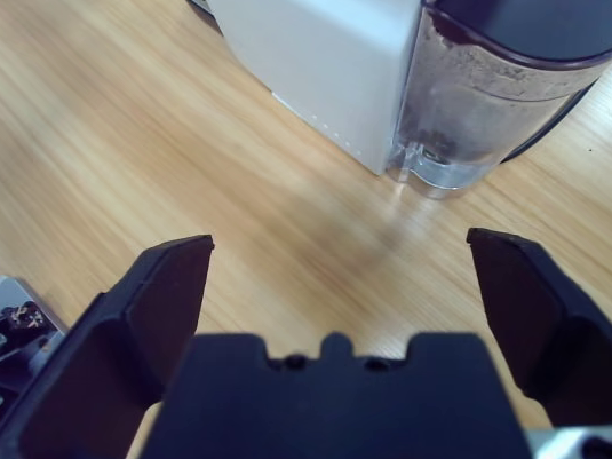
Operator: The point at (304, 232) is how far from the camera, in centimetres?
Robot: 29.3 cm.
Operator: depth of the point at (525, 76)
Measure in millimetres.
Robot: 125 mm.
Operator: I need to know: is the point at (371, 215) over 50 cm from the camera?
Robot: No.
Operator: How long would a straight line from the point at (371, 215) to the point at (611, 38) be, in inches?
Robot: 7.5 in.
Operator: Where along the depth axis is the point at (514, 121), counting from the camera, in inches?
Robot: 6.2 in.
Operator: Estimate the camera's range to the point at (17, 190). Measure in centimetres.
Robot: 34.3 cm.
